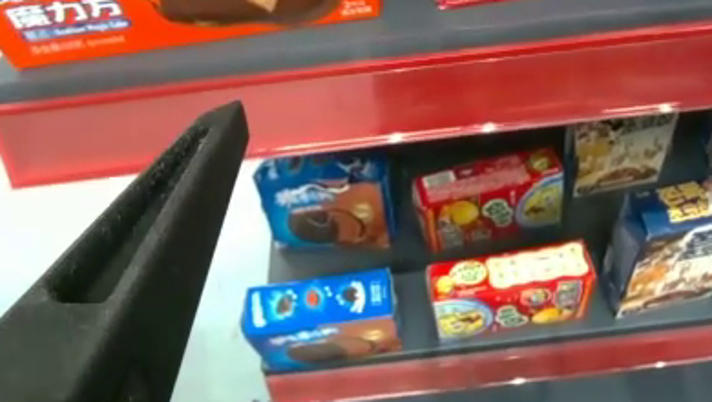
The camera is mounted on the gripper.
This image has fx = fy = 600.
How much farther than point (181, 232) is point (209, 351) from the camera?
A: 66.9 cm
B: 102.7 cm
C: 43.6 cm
B: 102.7 cm
